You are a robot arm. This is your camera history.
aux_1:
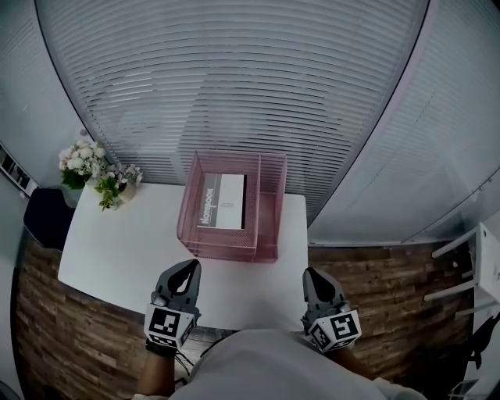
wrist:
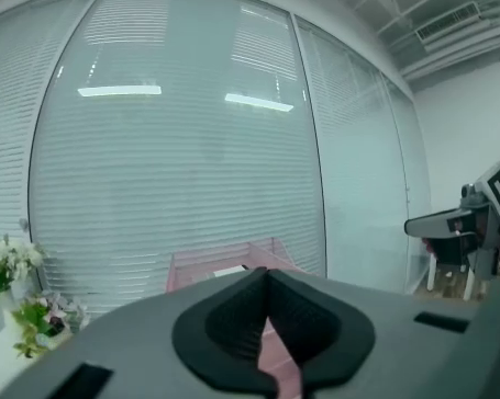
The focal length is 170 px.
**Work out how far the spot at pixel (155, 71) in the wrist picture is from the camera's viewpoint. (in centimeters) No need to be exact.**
Roughly 45 centimetres.

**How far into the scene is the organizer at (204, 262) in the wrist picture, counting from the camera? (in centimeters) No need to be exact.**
Somewhere near 46 centimetres.

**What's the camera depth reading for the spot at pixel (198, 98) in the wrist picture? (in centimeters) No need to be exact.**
The spot at pixel (198, 98) in the wrist picture sits about 51 centimetres away.

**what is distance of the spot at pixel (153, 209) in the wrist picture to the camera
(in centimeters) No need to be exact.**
46 centimetres.

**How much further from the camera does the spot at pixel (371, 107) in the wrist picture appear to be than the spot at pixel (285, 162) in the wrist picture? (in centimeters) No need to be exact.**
Around 34 centimetres deeper.

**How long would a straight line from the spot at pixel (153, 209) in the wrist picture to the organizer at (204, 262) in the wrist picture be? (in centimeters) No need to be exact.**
21 centimetres or so.

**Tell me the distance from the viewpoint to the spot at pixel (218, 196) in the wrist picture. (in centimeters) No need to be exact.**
It's 53 centimetres away.

